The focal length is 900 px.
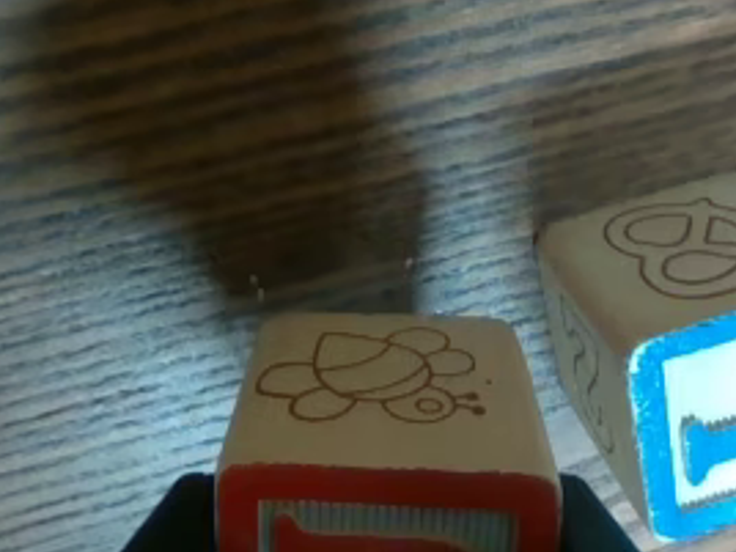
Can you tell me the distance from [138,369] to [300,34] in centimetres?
5.0

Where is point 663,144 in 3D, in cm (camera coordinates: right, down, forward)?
(3.9, -1.8, 11.8)

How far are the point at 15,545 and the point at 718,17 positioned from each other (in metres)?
0.120

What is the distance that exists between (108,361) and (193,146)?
0.032m

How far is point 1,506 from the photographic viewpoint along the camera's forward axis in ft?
0.417

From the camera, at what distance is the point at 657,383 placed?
97 millimetres

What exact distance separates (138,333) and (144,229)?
1.5 cm

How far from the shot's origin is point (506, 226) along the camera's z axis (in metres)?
0.120

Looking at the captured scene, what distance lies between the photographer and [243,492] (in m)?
0.077

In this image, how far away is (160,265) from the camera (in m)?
0.114

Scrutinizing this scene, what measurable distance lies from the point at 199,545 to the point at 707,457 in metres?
0.058

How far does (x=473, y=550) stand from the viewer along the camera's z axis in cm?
7.8

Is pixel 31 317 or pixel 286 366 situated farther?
pixel 31 317

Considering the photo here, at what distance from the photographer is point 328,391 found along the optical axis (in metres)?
0.087

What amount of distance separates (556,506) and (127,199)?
0.205 ft

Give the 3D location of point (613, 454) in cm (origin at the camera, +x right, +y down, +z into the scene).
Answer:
(3.0, 2.2, 11.3)

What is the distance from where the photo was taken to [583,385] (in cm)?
11.7

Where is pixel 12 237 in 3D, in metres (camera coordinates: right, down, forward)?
(-0.044, -0.005, 0.109)

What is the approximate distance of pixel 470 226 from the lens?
0.389ft

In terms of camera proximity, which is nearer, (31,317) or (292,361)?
(292,361)
